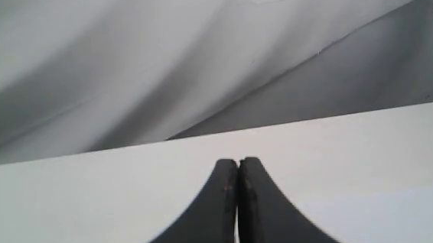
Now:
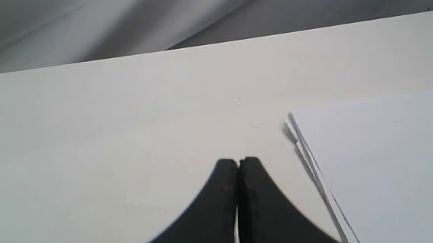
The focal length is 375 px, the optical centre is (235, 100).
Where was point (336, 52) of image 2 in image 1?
[340, 146]
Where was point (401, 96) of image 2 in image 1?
[406, 196]
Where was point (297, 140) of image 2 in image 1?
hidden
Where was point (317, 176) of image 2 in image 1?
out of view
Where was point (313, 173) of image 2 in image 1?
out of view
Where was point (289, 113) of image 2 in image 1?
hidden
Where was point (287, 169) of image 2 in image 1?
out of view
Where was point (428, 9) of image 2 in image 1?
[426, 99]
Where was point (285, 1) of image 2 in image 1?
[288, 91]
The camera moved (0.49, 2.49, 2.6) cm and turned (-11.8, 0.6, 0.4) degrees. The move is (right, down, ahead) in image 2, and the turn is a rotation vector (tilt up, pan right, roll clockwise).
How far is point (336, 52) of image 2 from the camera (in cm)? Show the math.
In image 1: (340, 146)
Lens distortion: small
Corrected for the turn = (340, 146) rotated by (11.8, -0.6, -0.4) degrees = (335, 68)
Disparity in y = 68 - 52 = 16 px
Pixels from centre = 68 - 100 = -32 px
Depth = (focal length * move down - pixels from centre * move ahead) / disparity = (375 * 2.49 - (-32) * 2.6) / 16 = (933.75 - (-83.2)) / 16 = 1016.95 / 16 = 63.6 cm
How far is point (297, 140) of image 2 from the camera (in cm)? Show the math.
In image 1: hidden, so can't triangulate
Depth by eye ~ 42.8 cm
